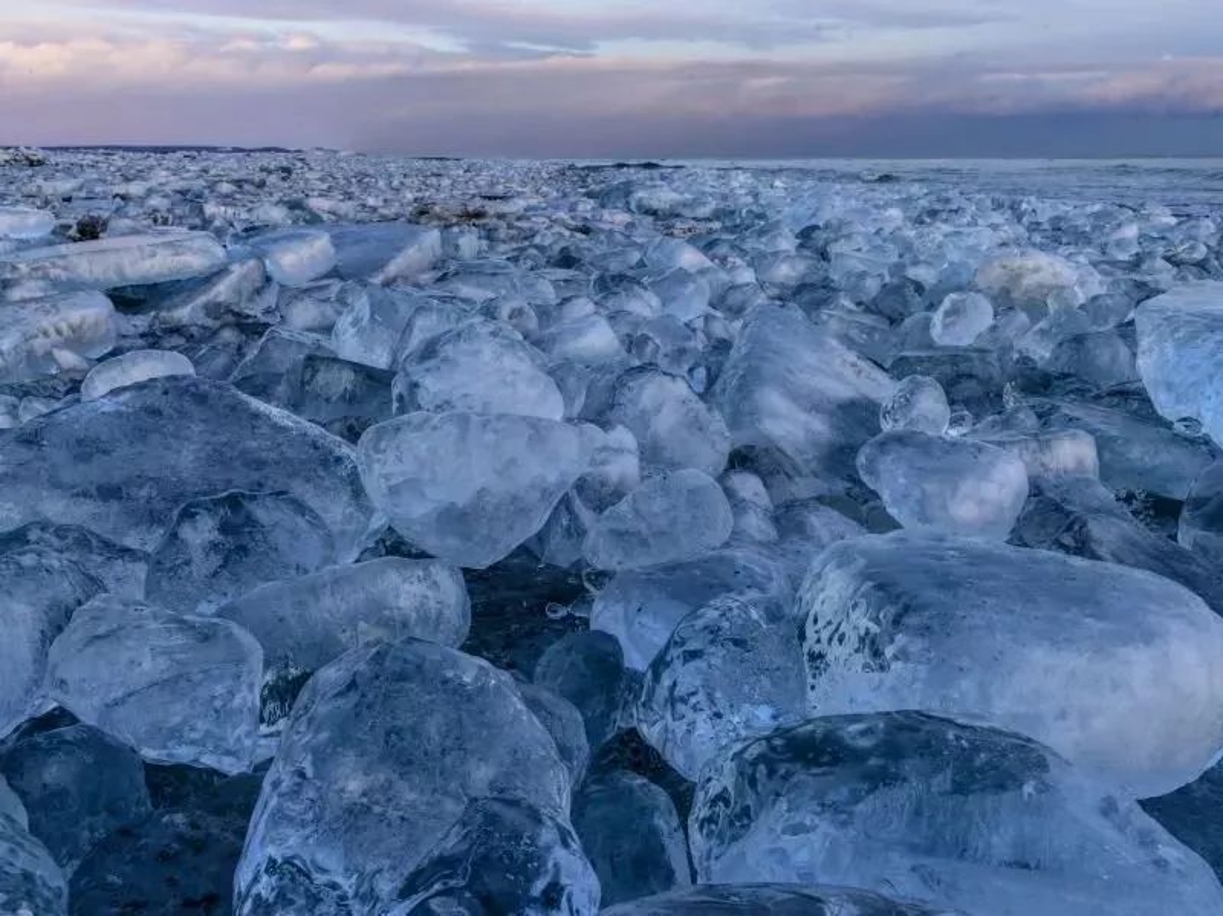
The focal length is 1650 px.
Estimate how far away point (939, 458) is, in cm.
200.2
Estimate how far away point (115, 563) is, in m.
1.766
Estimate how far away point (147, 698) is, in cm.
151.4
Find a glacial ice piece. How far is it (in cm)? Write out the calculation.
Location: (352, 612)
Edges: (217, 615), (465, 594)
Apparent span = sqrt((465 - 217)^2 + (615 - 594)^2) = 249 px
True span: about 25.0 cm
Depth = focal length * true span / apparent span = 1650 * 25.0 / 249 = 165.7 cm
